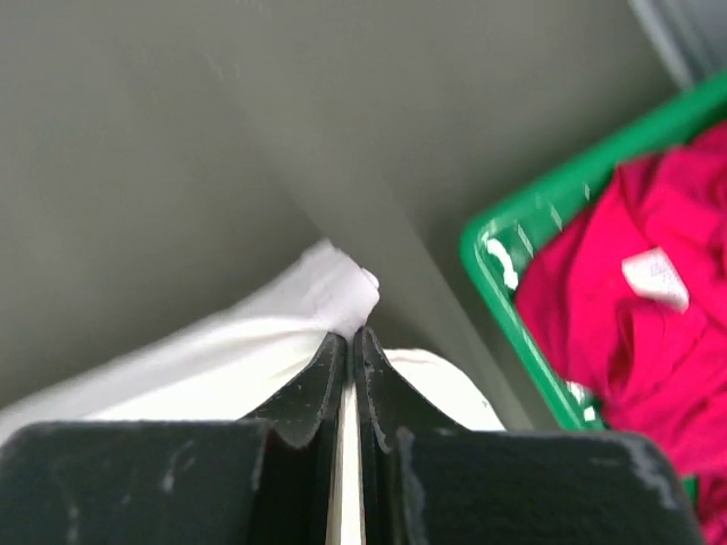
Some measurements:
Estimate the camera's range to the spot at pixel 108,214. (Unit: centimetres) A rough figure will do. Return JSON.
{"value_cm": 32}
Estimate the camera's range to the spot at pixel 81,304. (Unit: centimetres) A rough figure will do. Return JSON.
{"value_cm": 33}
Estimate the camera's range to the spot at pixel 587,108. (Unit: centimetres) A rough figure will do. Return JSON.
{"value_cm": 29}
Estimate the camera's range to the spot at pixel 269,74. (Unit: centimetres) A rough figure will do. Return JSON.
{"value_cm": 30}
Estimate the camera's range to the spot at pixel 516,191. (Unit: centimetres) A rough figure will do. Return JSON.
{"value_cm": 30}
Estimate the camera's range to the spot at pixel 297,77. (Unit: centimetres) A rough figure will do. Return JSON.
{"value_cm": 30}
